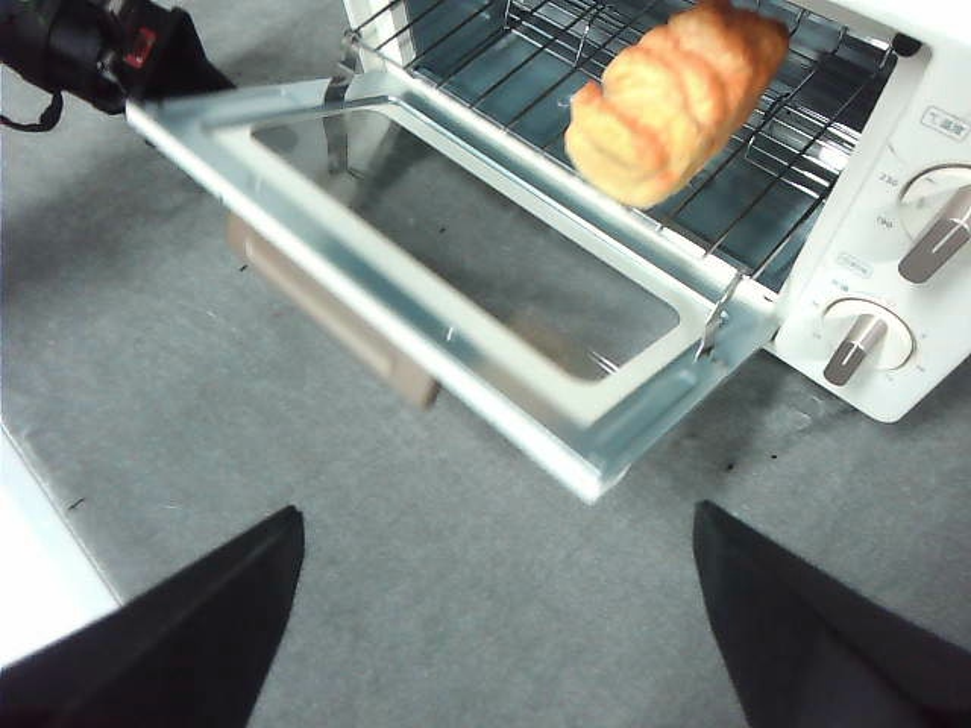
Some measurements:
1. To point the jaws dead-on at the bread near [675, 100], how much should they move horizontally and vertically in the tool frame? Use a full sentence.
To center the bread near [675, 100] on the tool axis, the gripper moves 7 cm to the right and 7 cm up.
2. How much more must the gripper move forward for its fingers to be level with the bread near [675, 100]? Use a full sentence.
The along-axis distance from the fingertips to the bread near [675, 100] works out to 21 cm.
